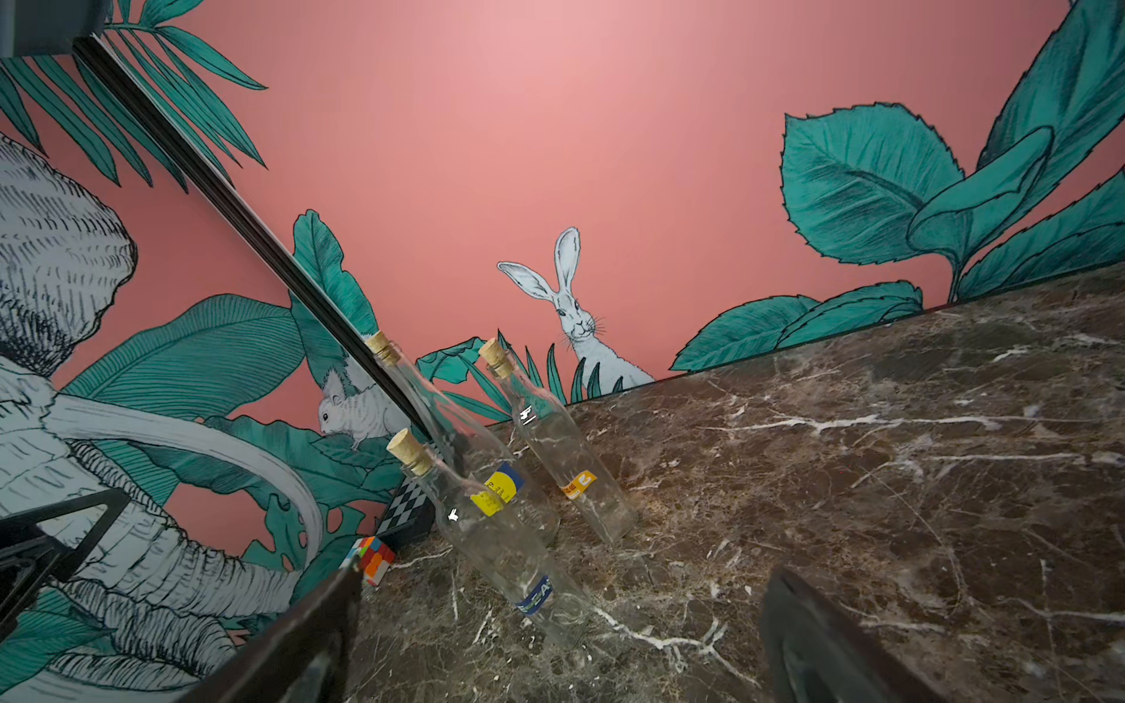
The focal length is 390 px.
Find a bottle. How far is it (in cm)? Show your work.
Location: (548, 430)
Opposite edges: (484, 345), (626, 531)
Size in pixels = √((626 - 484)² + (531 - 345)²) = 234 px
Actual size ≈ 26.7 cm
Distance = focal length × actual size / size in pixels = 390 × 26.7 / 234 = 44.5 cm
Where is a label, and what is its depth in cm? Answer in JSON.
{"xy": [583, 479], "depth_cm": 43.3}
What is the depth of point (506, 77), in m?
0.524
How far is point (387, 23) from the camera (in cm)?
53.4
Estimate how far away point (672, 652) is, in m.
0.357
